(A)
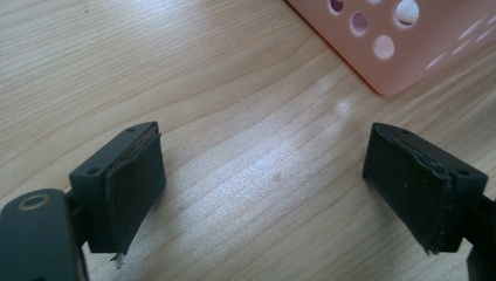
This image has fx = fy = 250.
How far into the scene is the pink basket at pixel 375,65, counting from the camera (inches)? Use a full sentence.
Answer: The pink basket at pixel 375,65 is at a depth of 4.5 in.
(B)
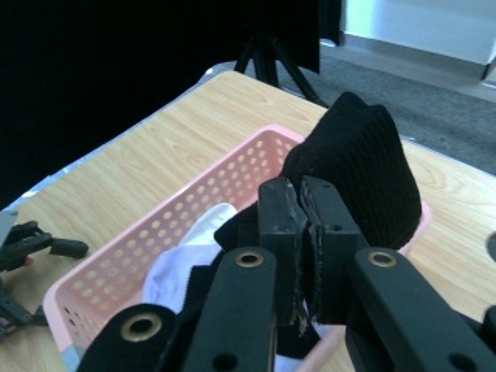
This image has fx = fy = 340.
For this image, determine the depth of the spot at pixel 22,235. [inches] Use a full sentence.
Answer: From the viewpoint of this photo, the spot at pixel 22,235 is 15.3 in away.
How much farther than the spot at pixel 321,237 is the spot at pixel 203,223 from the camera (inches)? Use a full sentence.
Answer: Subtracting the depth of the spot at pixel 321,237 from that of the spot at pixel 203,223 gives 12.5 in.
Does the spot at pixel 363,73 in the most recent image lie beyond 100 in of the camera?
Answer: No.
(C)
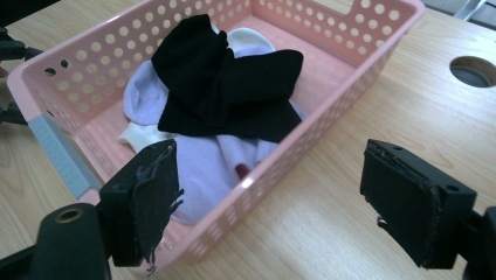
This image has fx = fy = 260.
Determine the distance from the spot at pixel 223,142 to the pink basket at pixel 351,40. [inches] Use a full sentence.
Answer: The estimated distance from the pink basket at pixel 351,40 to the spot at pixel 223,142 is 7.2 in.
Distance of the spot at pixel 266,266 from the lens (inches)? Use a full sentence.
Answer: The scene depth at the spot at pixel 266,266 is 7.7 in.
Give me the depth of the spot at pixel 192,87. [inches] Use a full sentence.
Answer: The spot at pixel 192,87 has a depth from the camera of 9.8 in.
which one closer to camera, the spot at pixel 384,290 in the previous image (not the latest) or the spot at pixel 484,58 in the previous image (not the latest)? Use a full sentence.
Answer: Of the two, the spot at pixel 384,290 in the previous image (not the latest) and the spot at pixel 484,58 in the previous image (not the latest), the one nearest the camera is the spot at pixel 384,290 in the previous image (not the latest).
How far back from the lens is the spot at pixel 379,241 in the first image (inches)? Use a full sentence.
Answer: The camera's distance to the spot at pixel 379,241 in the first image comes out to 3.8 in.
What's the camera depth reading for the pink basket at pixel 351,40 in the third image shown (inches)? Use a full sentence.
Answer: The camera is separated from the pink basket at pixel 351,40 in the third image shown by 10.9 in.
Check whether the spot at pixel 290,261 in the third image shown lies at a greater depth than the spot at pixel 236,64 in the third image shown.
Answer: No.
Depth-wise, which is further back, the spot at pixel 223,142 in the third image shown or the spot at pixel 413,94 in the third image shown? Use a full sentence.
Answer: Of the spot at pixel 223,142 in the third image shown and the spot at pixel 413,94 in the third image shown, the one with the larger depth is the spot at pixel 413,94 in the third image shown.
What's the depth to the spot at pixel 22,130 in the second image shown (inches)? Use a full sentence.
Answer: Measured from the camera, the spot at pixel 22,130 in the second image shown is 44.8 in away.
